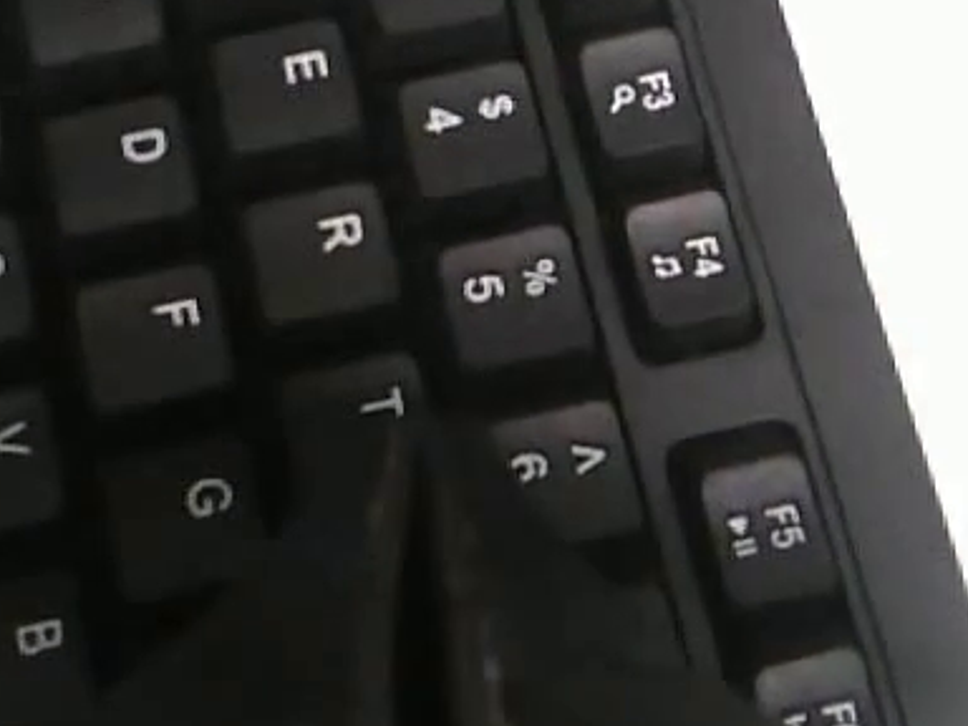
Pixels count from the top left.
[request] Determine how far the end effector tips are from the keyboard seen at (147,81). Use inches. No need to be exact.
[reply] 2
